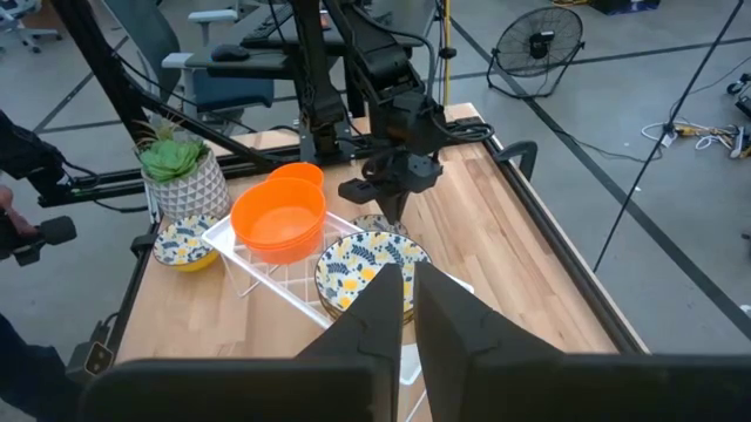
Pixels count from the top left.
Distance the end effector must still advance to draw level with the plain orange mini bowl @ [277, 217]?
15.5 inches
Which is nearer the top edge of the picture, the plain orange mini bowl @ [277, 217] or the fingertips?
the plain orange mini bowl @ [277, 217]
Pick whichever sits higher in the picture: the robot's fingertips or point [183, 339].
the robot's fingertips
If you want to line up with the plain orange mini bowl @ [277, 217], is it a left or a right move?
left
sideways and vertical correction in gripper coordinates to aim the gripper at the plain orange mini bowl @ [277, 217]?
left by 5.5 inches, then down by 5.3 inches
